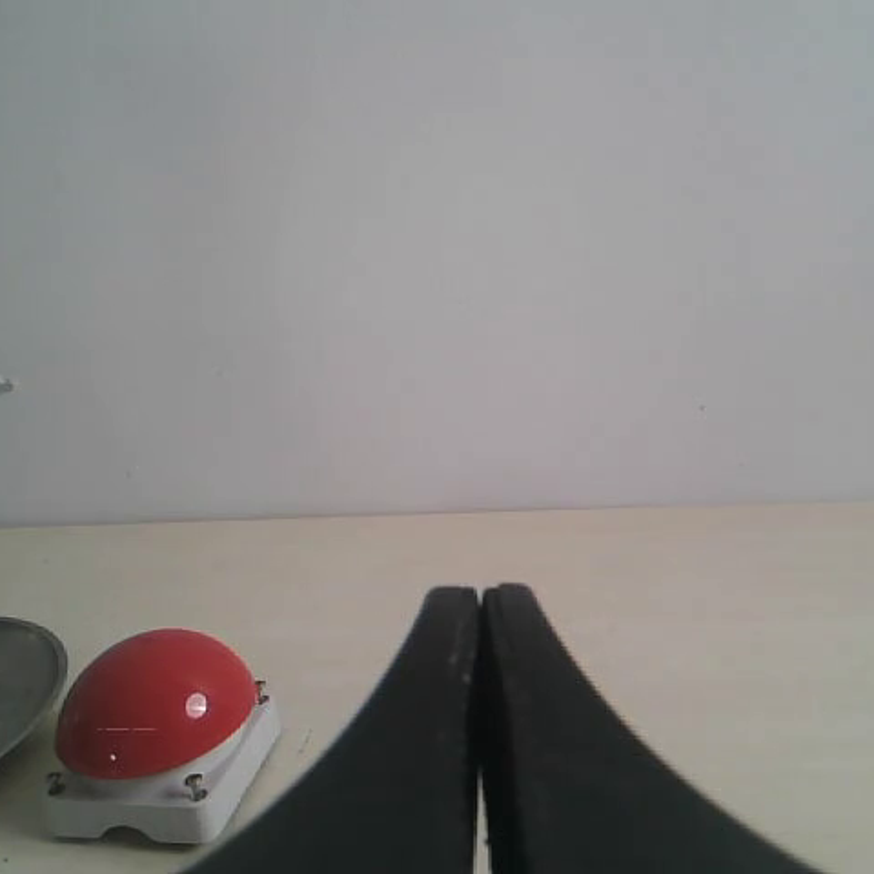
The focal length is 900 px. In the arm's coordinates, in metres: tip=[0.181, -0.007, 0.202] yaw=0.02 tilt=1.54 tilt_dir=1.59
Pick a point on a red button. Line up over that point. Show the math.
Red button: pixel (168, 692)
Spot straight below the gripper: below the picture
Gap right in the picture ≈ -0.147 m
Gap up in the picture ≈ 0.228 m
Picture right, in the arm's axes = (cos(yaw), sin(yaw)) = (cos(0.02), sin(0.02)) = (1.000, 0.020)
Picture up, in the arm's axes = (-sin(yaw), cos(yaw)) = (-0.020, 1.000)
Move = gap right * picture right + gap up * picture up = -0.147 * (1.000, 0.020) + 0.228 * (-0.020, 1.000) = (-0.152, 0.225) m
Target = tip + move = (0.181, -0.007) + (-0.152, 0.225) = (0.029, 0.218) m
Length of the move = sqrt((-0.152)^2 + 0.225^2) = 0.272 m
Lined up to begin with (within 0.02 m)? 0.272 >= 0.02, so no
